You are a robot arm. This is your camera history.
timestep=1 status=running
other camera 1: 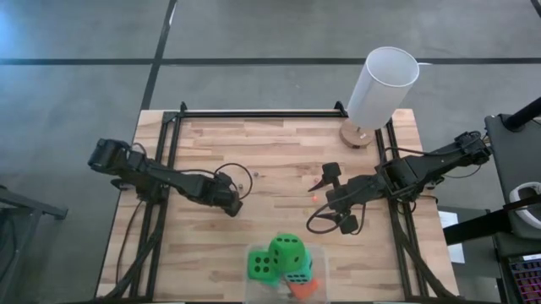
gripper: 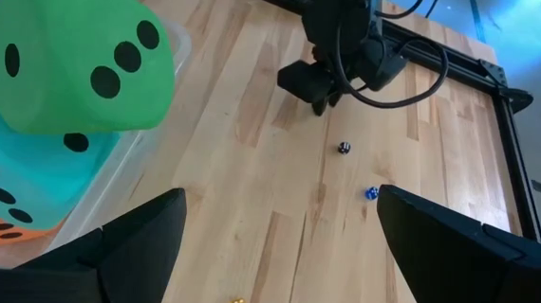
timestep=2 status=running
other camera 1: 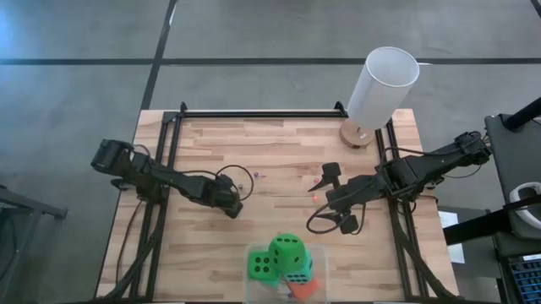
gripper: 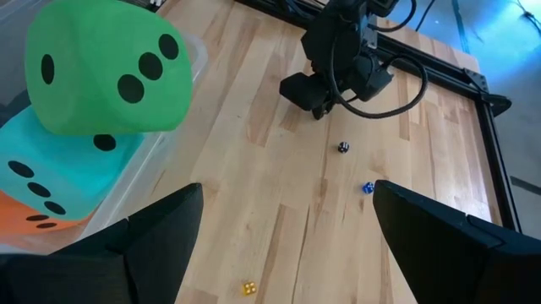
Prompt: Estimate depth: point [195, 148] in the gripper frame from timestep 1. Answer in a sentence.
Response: I'd say 16.0 inches.

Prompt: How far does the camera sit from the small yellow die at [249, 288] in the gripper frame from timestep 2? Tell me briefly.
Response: Depth: 13.0 inches.

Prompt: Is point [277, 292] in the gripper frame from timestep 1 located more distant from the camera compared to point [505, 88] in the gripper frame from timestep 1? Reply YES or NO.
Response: NO

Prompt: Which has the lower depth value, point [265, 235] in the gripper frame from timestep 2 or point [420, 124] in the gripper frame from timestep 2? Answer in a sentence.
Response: Point [265, 235] in the gripper frame from timestep 2 is closer.

